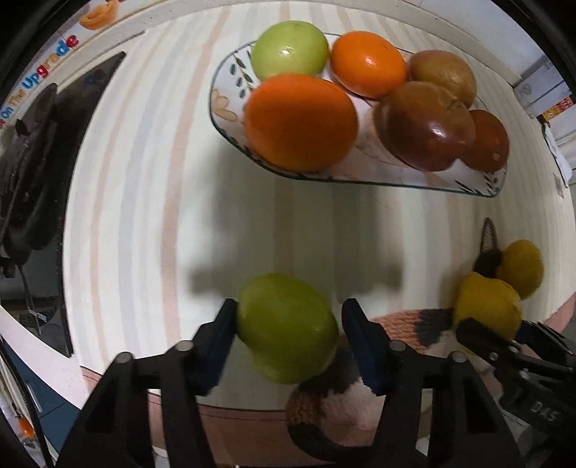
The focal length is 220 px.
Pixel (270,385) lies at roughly 13 centimetres from the camera.
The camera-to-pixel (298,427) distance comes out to 13 centimetres.
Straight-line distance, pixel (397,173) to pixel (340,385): 15 centimetres.
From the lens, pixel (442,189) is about 12 centimetres away.
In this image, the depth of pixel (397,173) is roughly 13 centimetres.
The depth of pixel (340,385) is 13 centimetres.
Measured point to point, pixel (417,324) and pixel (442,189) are 10 centimetres apart.
